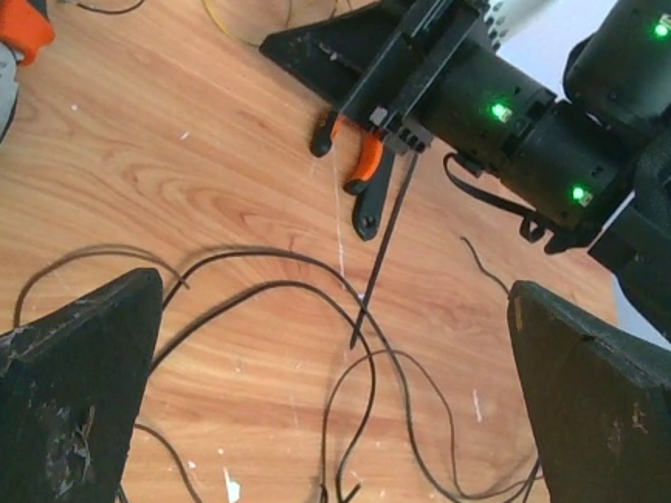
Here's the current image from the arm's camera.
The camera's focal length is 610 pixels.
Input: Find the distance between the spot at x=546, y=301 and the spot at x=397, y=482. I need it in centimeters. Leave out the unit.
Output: 31.8
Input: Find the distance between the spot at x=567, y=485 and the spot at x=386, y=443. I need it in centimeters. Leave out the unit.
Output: 31.0
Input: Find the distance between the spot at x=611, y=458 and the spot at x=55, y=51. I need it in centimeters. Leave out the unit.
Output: 29.6
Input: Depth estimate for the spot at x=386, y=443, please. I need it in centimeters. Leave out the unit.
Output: 41.1
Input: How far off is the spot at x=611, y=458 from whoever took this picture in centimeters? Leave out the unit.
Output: 9.5
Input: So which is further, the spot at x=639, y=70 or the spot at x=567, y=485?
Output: spot at x=639, y=70
